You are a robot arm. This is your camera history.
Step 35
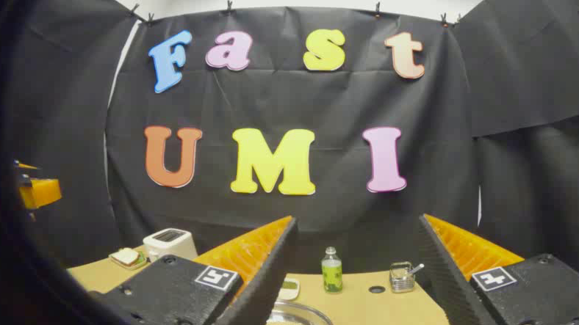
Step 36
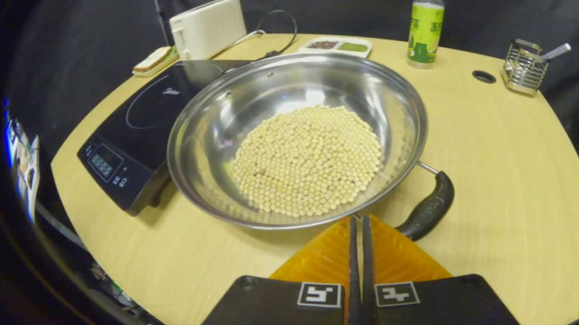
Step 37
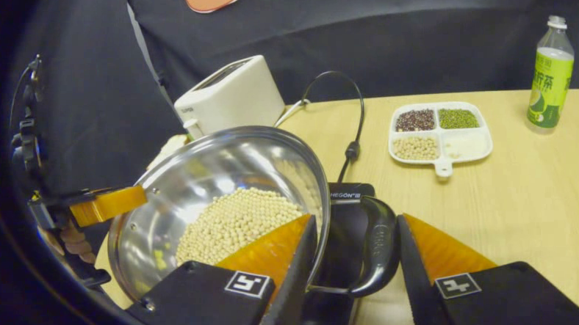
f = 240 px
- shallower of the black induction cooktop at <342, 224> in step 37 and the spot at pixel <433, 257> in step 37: spot at pixel <433, 257> in step 37
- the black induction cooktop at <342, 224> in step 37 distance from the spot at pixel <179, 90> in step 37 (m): 0.767
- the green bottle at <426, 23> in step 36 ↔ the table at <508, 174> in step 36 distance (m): 0.329
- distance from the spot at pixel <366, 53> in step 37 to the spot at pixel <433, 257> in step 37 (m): 0.564
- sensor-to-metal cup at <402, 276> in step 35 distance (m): 0.603
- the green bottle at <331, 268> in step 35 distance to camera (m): 0.649
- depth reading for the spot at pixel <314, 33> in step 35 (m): 1.019
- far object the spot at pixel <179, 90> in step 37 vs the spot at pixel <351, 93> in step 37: spot at pixel <179, 90> in step 37
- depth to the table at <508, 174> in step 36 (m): 0.192
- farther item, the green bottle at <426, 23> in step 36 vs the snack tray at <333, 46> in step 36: snack tray
